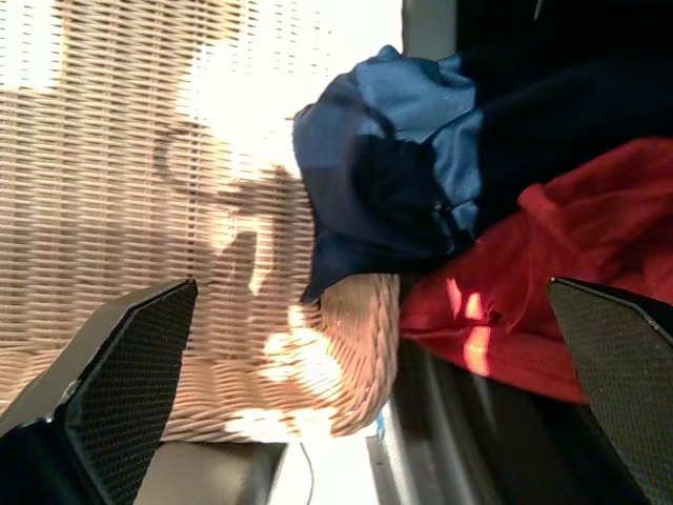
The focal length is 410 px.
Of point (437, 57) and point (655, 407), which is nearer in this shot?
point (655, 407)

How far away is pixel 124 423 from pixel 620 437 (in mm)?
95

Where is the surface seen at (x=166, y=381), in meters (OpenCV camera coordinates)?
(-0.037, 0.028, 0.090)

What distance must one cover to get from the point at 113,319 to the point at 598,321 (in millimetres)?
97

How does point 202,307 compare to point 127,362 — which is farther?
point 202,307

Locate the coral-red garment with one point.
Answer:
(526, 274)

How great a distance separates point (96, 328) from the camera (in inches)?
3.01

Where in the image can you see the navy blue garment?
(389, 173)

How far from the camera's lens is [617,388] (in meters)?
0.08

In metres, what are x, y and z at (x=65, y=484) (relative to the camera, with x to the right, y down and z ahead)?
(-0.039, 0.033, 0.059)

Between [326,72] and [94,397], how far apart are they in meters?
0.25

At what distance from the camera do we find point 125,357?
74 mm

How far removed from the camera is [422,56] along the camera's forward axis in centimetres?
22.7

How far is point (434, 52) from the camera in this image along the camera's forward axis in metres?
0.22

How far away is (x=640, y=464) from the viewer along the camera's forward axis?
77mm

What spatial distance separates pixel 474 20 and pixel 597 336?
0.18m

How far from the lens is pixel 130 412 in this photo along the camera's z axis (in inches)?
2.93

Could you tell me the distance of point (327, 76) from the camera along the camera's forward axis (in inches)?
10.67

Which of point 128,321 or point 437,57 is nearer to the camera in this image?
point 128,321
